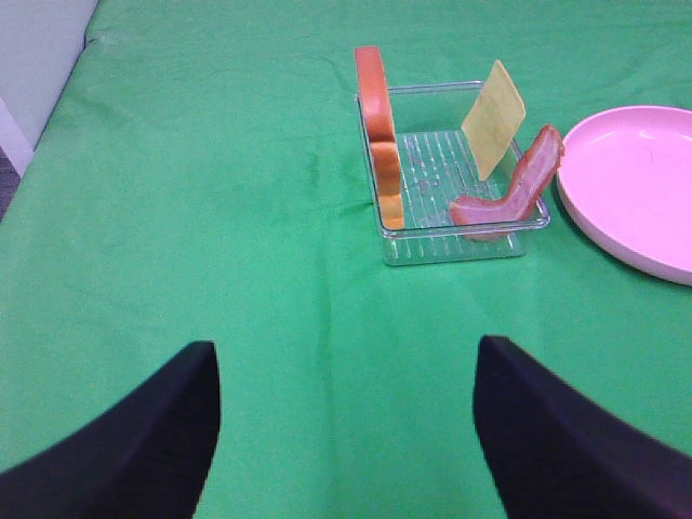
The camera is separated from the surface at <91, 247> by 46.1 centimetres.
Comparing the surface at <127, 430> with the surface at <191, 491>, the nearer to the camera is the surface at <127, 430>.
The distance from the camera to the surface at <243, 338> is 40.2 centimetres.
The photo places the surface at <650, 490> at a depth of 6.4 centimetres.
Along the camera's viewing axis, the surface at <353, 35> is 68.9 centimetres out.
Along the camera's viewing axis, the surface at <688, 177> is 50.3 centimetres out.
